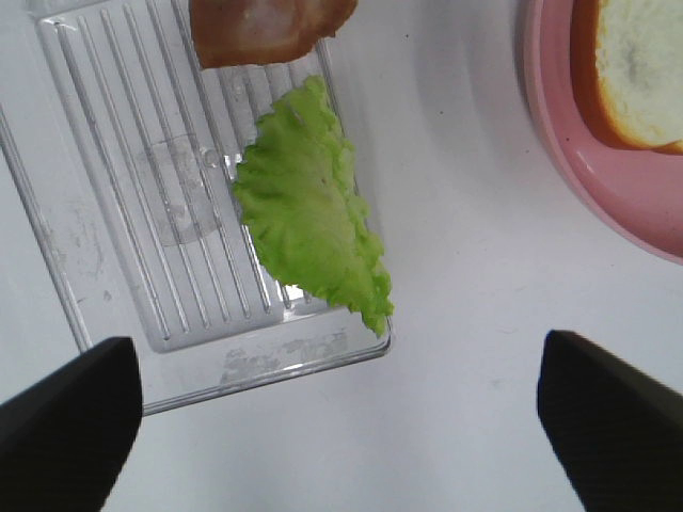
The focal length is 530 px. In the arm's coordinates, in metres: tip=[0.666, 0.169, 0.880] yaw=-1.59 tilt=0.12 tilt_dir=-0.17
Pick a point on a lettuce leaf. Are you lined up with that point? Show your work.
Lettuce leaf: pixel (304, 213)
Where the gripper would land: (329, 230)
Offset right in the image: about -0.012 m
Offset up in the image: about 0.007 m
Image right, in the arm's axes = (cos(yaw), sin(yaw)) = (cos(-1.59), sin(-1.59)) = (-0.019, -1.000)
Image up, in the arm's axes = (-sin(yaw), cos(yaw)) = (1.000, -0.019)
Move = offset right * image right + offset up * image up = -0.012 * (-0.019, -1.000) + 0.007 * (1.000, -0.019) = (0.007, 0.012) m
Goal = tip + move = (0.666, 0.169) + (0.007, 0.012) = (0.673, 0.181) m
Distance to move = sqrt(0.007^2 + 0.012^2) = 0.014 m
Lined up (within 0.02 m)? 0.014 < 0.02, so yes
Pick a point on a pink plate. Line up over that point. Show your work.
Pink plate: pixel (632, 189)
Where the gripper would land: (329, 230)
Offset right in the image: about 0.150 m
Offset up in the image: about 0.021 m
Image right, in the arm's axes = (cos(yaw), sin(yaw)) = (cos(-1.59), sin(-1.59)) = (-0.019, -1.000)
Image up, in the arm's axes = (-sin(yaw), cos(yaw)) = (1.000, -0.019)
Move = offset right * image right + offset up * image up = 0.150 * (-0.019, -1.000) + 0.021 * (1.000, -0.019) = (0.018, -0.150) m
Goal = tip + move = (0.666, 0.169) + (0.018, -0.150) = (0.684, 0.019) m
Distance to move = sqrt(0.018^2 + (-0.150)^2) = 0.151 m
Lined up before the move (within 0.02 m)? 0.151 >= 0.02, so no
